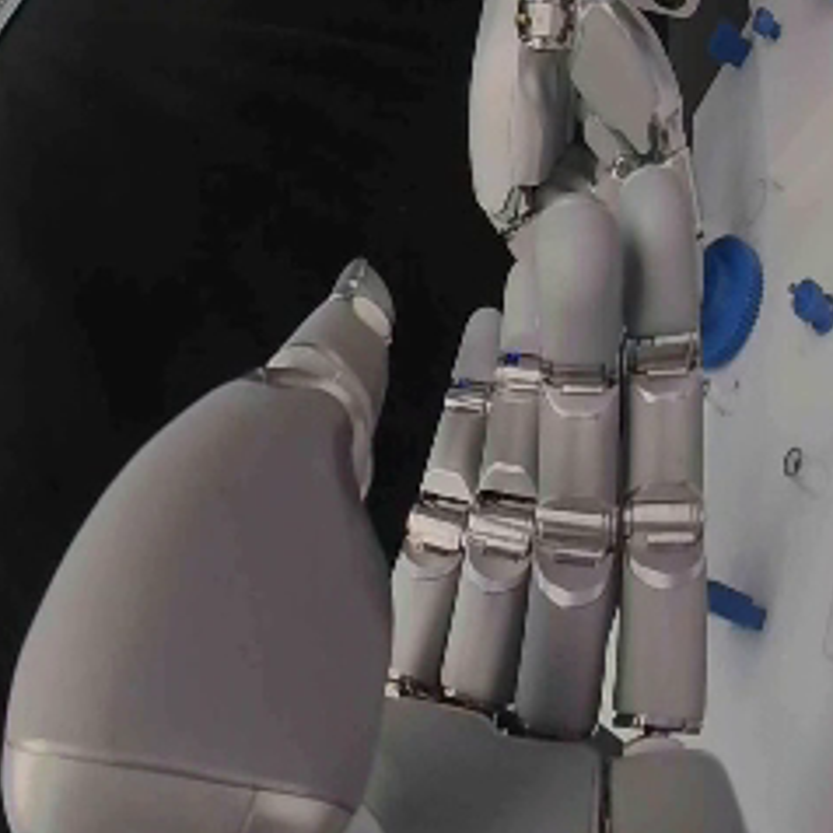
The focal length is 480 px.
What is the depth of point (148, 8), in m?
0.825
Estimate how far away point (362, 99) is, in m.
0.725
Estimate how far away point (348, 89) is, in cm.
73.2
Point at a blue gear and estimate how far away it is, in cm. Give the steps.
Pixel: (733, 285)
Endpoints: (728, 363), (735, 240)
Span in the image = √((735 − 728)² + (363 − 240)²) = 123 px
Physical span ≈ 5.3 cm
Distance from the camera = focal length × physical span / span in the image = 480 × 5.3 / 123 = 20.7 cm
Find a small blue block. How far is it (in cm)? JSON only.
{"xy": [726, 47], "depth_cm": 22.8}
